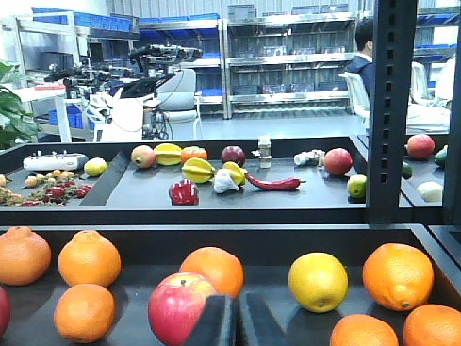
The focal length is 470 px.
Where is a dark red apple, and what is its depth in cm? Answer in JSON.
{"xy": [338, 159], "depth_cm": 128.8}
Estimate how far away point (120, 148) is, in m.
1.596
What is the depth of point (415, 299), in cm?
62.6
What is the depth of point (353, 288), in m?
0.735
